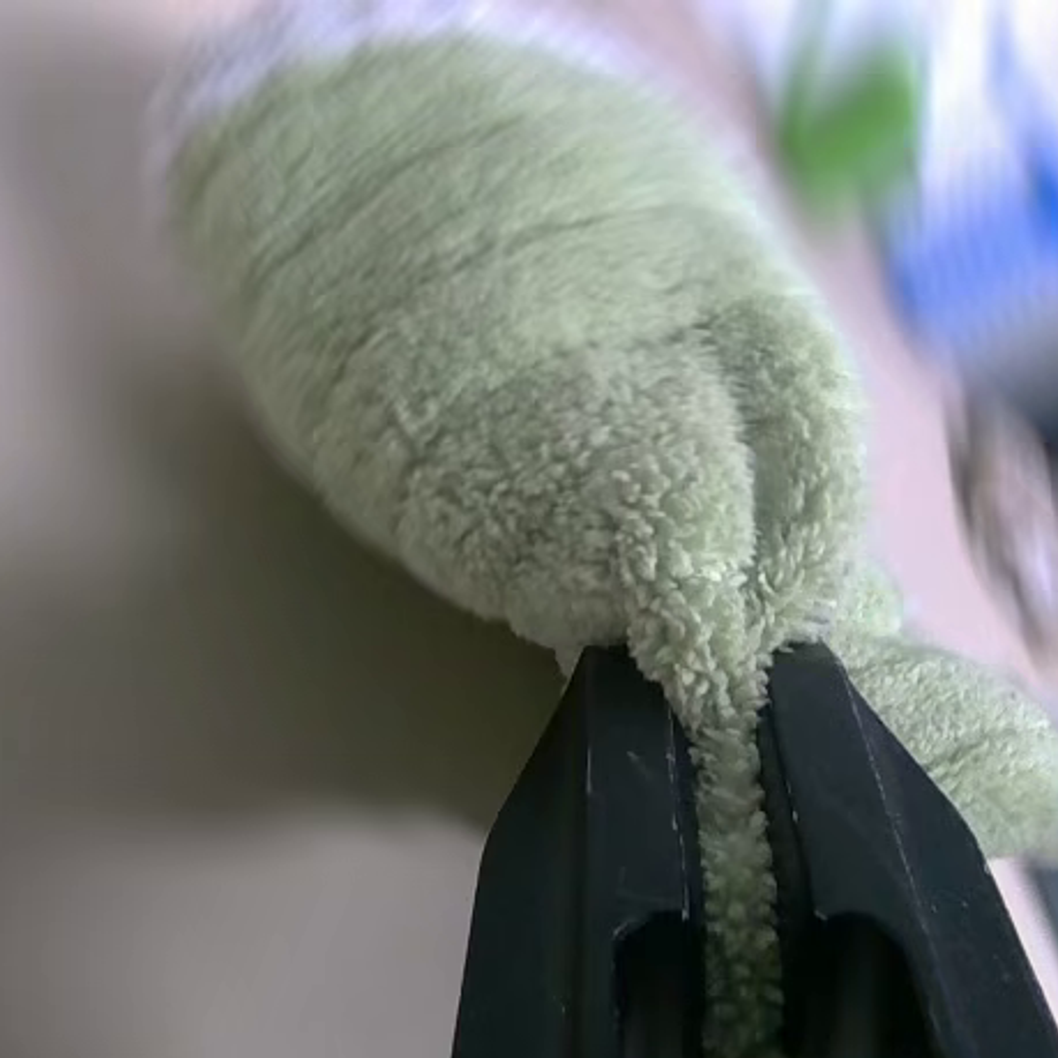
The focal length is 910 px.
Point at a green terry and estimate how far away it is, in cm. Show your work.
Location: (542, 367)
Edge pixels: (443, 596), (834, 334)
Size in the image = sqrt((834 - 443)^2 + (596 - 334)^2) = 471 px
True size: about 4.8 cm
Distance = focal length * true size / size in the image = 910 * 4.8 / 471 = 9.3 cm
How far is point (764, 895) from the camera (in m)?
0.065
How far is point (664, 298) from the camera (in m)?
0.092
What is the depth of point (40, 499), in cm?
10.2
